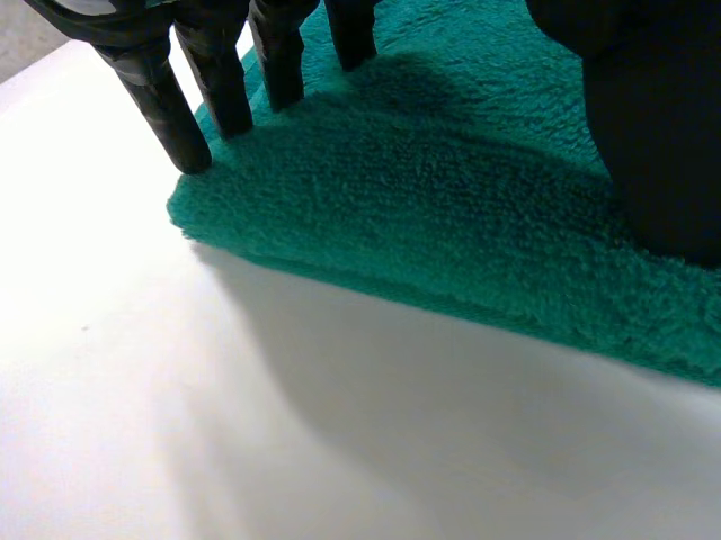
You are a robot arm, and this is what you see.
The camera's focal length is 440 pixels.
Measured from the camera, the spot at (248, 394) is 14.4 centimeters away.
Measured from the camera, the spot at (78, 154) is 27.6 centimeters away.
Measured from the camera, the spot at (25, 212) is 25.1 centimeters away.
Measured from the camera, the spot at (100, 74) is 38.1 centimeters away.
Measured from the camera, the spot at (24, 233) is 23.5 centimeters away.
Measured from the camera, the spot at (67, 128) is 31.8 centimeters away.
